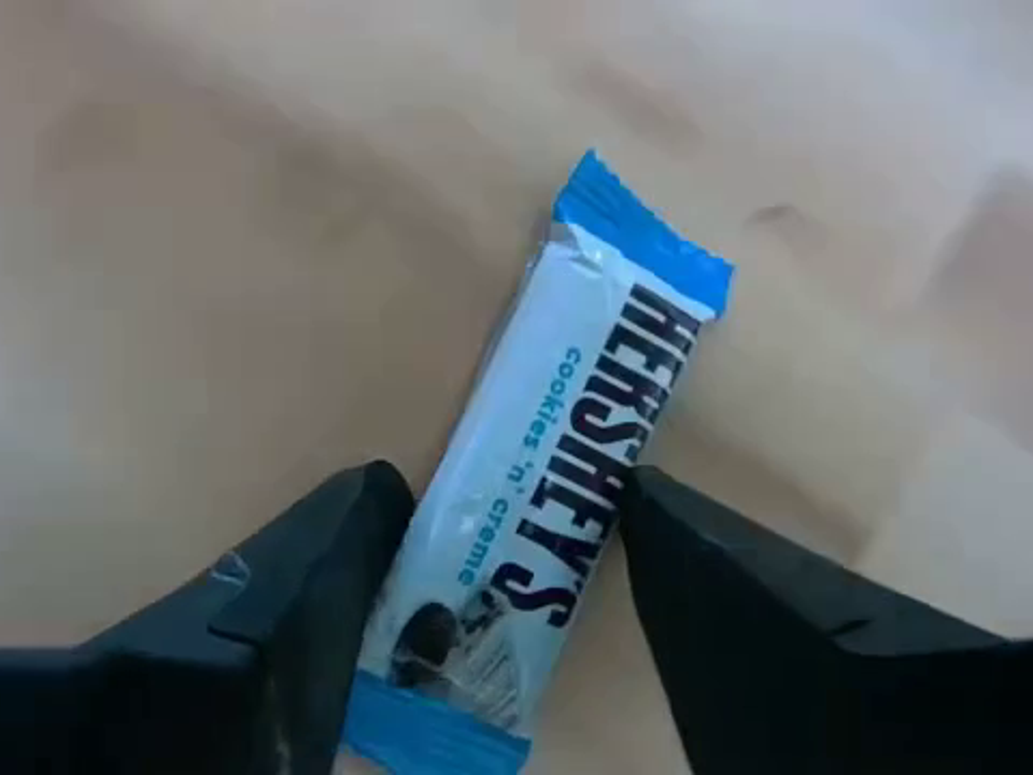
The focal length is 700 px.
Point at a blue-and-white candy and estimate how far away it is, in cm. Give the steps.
Pixel: (567, 466)
Endpoints: (448, 444), (613, 517)
Size in the image = √((613 − 448)² + (517 − 444)²) = 180 px
True size ≈ 2.5 cm
Depth = focal length × true size ÷ size in the image = 700 × 2.5 ÷ 180 = 9.7 cm
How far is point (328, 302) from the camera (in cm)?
10.0
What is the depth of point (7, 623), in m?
0.093
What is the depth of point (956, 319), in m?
0.112
